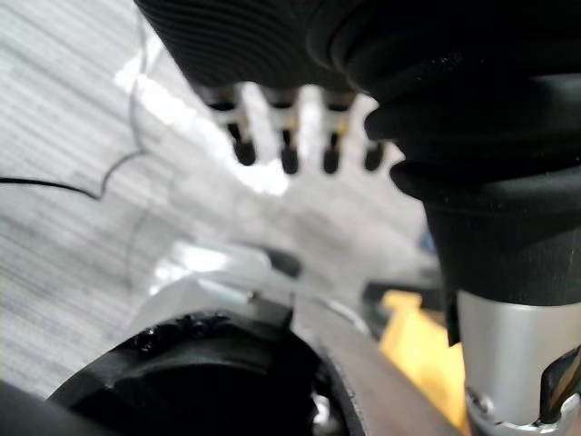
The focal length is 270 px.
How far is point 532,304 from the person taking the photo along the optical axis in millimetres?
62

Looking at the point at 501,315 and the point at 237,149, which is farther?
the point at 237,149

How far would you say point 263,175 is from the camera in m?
0.569

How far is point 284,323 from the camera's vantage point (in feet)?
0.476

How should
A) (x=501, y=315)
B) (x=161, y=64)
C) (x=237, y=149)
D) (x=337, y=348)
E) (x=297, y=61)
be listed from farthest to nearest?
(x=161, y=64) > (x=237, y=149) > (x=337, y=348) > (x=297, y=61) > (x=501, y=315)

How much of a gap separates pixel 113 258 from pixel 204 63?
51.5 cm

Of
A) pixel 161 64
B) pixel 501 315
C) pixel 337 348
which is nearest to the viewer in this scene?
pixel 501 315

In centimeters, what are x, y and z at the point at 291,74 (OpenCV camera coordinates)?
(-0.3, -5.6, 10.1)

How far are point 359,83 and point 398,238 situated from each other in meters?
0.606

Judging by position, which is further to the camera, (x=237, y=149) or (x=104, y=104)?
(x=104, y=104)

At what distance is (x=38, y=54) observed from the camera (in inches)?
19.49

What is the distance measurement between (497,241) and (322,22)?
2.45 inches

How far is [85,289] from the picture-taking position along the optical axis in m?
0.478

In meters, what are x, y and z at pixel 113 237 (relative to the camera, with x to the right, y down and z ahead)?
(-0.338, 0.020, 0.499)

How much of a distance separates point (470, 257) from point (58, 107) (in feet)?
2.251

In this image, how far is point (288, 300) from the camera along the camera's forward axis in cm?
16.9

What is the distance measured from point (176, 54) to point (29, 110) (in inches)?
24.01

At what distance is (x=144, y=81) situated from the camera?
1.784 feet

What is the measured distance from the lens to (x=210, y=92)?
4.30 inches

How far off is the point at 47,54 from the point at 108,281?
435 millimetres

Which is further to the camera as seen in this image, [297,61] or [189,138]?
[189,138]

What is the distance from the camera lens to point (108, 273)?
1.603 feet

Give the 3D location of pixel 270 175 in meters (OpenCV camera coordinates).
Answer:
(-0.059, -0.106, 0.572)
